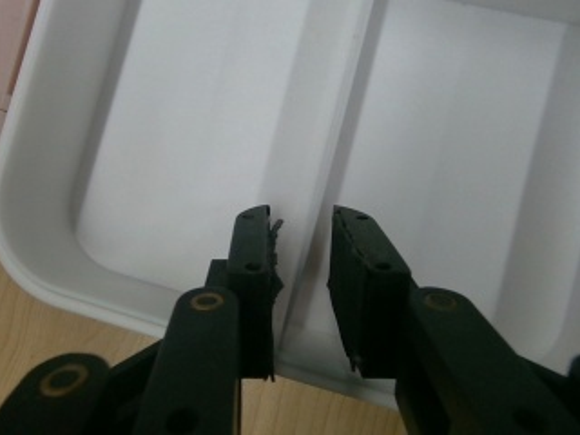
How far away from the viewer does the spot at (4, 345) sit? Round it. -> The depth is 8 inches.
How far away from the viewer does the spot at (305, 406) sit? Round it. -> The depth is 8 inches.
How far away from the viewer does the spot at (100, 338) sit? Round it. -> The depth is 8 inches.
